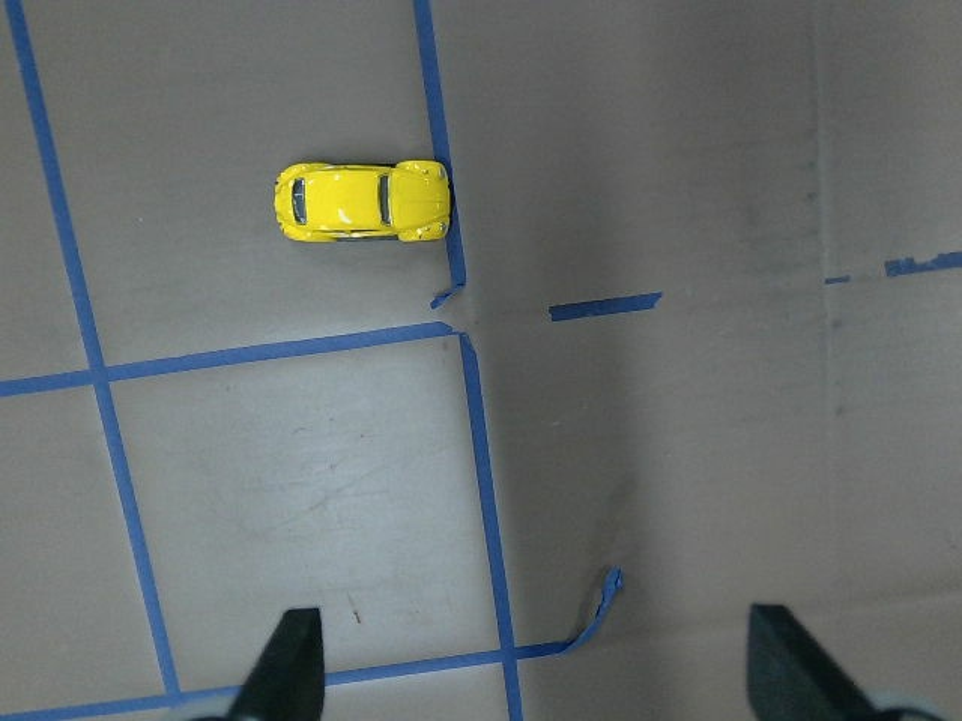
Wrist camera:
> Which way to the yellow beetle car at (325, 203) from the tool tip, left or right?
In the photo, the yellow beetle car at (325, 203) is found to the left of the gripper.
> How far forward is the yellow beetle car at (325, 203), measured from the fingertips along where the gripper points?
The along-axis distance from the fingertips to the yellow beetle car at (325, 203) works out to 25.9 centimeters.
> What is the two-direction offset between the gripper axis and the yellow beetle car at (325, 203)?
In the end effector's frame, pointing the fingers straight at the yellow beetle car at (325, 203) calls for a shift of 10.5 centimeters to the left and 12.4 centimeters up.
